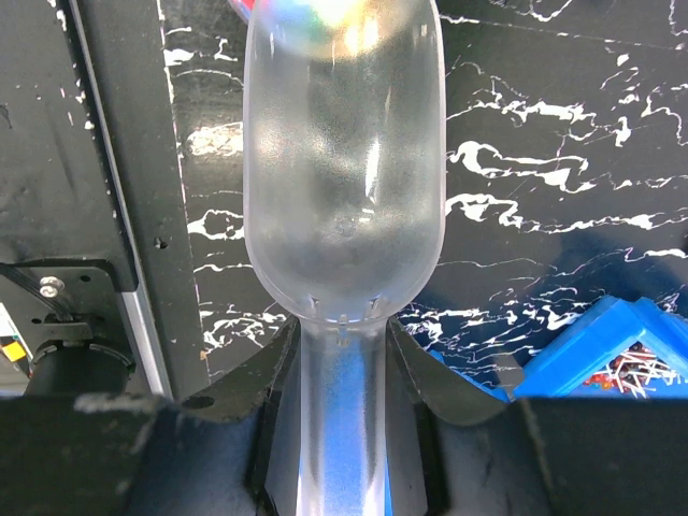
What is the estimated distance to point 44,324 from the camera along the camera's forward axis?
297 mm

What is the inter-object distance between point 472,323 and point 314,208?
32.4cm

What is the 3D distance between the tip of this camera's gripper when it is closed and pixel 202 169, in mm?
150

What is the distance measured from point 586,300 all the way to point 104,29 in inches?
17.16

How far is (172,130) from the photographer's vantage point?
231 millimetres

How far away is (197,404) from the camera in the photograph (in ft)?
0.229

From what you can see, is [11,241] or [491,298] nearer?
[11,241]

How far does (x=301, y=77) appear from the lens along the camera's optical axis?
0.377ft

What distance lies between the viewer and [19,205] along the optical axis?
239mm

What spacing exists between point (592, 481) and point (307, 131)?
103 mm

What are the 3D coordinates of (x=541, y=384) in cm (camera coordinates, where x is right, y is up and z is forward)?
(19.9, -12.6, 43.2)

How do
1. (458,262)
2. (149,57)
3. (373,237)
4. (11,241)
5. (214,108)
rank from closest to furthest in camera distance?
(373,237)
(149,57)
(214,108)
(11,241)
(458,262)

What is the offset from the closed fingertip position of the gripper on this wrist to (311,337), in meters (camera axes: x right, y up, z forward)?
(-0.009, -0.002, -0.030)

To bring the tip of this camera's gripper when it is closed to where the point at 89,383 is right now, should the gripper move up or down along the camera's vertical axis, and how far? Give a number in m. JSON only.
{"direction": "down", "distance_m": 0.063}

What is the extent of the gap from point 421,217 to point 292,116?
0.046 meters

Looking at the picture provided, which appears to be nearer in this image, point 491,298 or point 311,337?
point 311,337

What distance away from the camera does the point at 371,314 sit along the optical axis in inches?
4.65

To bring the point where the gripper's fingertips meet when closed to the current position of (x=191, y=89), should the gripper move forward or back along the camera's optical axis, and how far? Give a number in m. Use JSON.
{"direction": "forward", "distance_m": 0.069}

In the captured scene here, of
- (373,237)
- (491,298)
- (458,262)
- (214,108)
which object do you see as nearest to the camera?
(373,237)

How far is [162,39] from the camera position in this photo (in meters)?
0.201

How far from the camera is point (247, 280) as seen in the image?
314mm

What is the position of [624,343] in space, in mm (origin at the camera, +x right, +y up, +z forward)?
(243, -71, 367)

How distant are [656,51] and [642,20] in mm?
25

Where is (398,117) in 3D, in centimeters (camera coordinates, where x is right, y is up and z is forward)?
(1.4, 4.0, 11.7)

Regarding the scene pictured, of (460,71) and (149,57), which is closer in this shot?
(149,57)

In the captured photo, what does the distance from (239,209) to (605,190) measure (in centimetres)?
27.1

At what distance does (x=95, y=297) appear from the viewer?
29.0 cm
